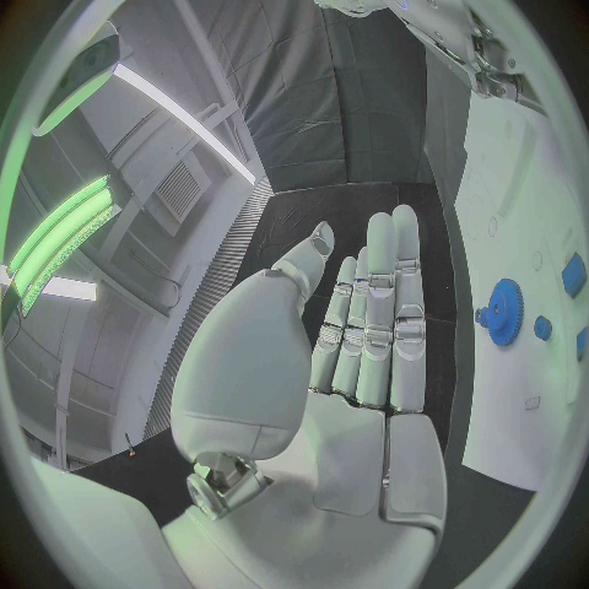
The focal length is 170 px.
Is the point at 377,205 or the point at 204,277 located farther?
the point at 204,277

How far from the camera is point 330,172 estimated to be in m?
1.172

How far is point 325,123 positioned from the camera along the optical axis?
915 mm

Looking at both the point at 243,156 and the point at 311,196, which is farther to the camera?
the point at 243,156

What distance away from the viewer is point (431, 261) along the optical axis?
2.274 feet

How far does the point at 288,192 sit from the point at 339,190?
1.628 feet

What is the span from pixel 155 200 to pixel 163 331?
3.637 feet

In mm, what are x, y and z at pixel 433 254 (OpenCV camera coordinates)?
(727, -175, 700)

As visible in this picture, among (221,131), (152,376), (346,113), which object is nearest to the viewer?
(346,113)

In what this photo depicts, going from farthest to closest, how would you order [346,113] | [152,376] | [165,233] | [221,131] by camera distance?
[221,131]
[165,233]
[152,376]
[346,113]

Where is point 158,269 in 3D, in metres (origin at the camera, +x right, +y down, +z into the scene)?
(-1.464, -0.223, 1.397)

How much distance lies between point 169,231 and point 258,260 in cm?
119.1

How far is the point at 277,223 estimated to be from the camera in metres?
1.270

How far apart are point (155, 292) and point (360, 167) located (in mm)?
2111

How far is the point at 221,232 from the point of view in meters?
1.698

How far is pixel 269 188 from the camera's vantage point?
167.7cm

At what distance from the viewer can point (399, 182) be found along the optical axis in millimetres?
979

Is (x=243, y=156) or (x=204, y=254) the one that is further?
(x=243, y=156)

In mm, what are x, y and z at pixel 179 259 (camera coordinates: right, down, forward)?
(-1262, -311, 1515)

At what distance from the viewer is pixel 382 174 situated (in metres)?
1.008

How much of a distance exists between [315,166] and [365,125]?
18.47 inches

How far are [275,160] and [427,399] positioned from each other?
1.666 metres

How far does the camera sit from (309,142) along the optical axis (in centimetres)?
106.5
